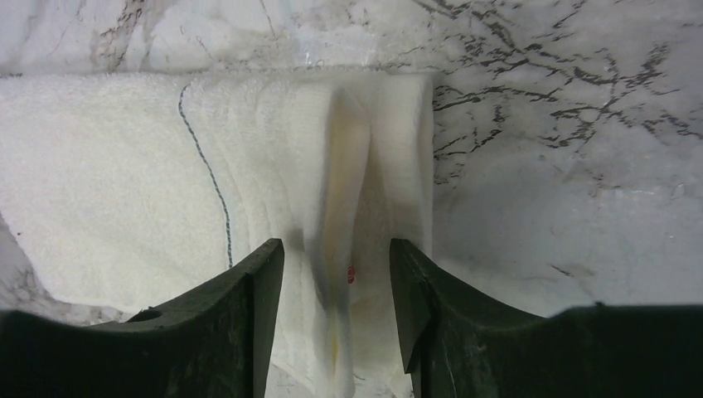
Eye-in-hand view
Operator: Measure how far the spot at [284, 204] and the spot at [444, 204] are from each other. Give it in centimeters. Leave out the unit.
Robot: 6.4
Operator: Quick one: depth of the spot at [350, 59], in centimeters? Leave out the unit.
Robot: 13.7
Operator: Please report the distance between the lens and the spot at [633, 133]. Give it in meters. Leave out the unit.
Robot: 0.108
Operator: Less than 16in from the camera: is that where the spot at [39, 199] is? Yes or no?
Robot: Yes
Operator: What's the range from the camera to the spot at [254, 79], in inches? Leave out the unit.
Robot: 5.1
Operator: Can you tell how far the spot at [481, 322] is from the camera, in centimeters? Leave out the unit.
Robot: 6.4
